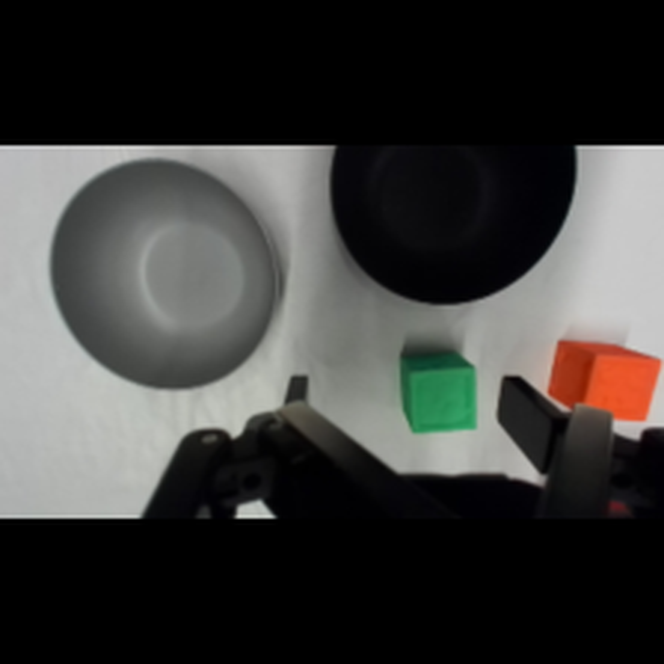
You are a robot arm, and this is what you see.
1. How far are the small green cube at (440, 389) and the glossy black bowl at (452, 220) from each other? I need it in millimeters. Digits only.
149
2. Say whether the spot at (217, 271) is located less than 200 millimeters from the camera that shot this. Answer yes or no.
No
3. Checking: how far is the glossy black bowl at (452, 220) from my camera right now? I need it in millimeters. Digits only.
316
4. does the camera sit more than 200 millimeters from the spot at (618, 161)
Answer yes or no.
Yes
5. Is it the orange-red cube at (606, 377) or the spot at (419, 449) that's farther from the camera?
spot at (419, 449)
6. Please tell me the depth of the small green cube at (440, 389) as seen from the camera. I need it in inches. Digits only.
11.7
